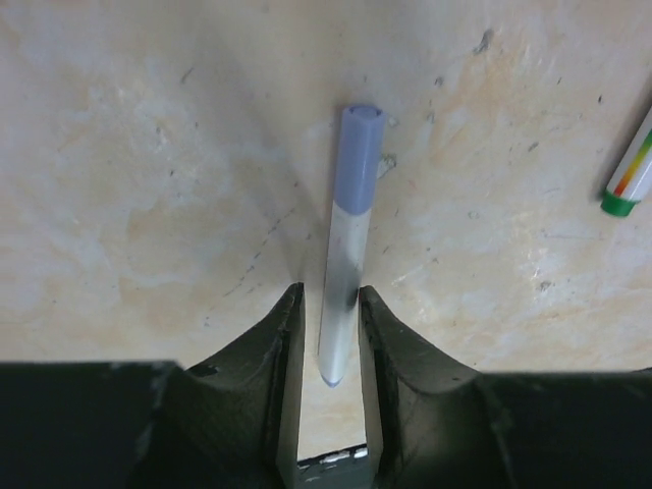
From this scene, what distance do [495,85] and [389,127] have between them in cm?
3.2

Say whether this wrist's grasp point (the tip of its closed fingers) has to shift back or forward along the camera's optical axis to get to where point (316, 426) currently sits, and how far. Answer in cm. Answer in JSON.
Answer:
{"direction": "forward", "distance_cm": 6.9}

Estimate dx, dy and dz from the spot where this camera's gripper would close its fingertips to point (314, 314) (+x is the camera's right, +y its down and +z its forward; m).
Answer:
(-0.008, 0.009, 0.016)

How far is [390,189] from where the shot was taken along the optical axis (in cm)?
13.2

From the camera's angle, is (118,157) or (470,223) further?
(470,223)

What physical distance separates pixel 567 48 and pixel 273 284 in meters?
0.121

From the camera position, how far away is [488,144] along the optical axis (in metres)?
0.124

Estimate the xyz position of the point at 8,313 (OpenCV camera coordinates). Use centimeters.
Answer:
(-12.9, 2.7, 15.7)

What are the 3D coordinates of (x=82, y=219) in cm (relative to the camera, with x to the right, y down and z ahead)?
(-8.4, -0.9, 13.3)

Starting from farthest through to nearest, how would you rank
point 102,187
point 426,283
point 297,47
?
point 426,283 → point 102,187 → point 297,47

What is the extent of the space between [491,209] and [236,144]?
0.289ft

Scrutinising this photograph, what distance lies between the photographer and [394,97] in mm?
114

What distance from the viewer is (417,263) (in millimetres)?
152

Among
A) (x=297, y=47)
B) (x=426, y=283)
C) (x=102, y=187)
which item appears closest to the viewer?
(x=297, y=47)

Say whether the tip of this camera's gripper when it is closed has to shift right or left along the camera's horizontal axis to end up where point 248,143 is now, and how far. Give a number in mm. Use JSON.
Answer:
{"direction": "left", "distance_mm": 26}

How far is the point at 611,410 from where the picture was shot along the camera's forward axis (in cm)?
3.2

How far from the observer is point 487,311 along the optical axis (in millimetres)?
170

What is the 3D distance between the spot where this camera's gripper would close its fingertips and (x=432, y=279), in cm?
4.0

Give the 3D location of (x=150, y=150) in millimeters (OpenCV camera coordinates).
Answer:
(-55, -29, 120)

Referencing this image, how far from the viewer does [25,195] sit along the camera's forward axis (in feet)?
0.414

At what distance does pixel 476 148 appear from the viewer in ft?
0.408

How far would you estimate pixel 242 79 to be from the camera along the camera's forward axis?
109 mm

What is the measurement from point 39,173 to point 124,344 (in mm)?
82

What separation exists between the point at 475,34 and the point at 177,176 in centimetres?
9.6

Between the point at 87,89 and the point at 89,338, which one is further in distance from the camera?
the point at 89,338

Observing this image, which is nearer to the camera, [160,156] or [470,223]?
[160,156]

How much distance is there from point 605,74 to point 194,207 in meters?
0.131
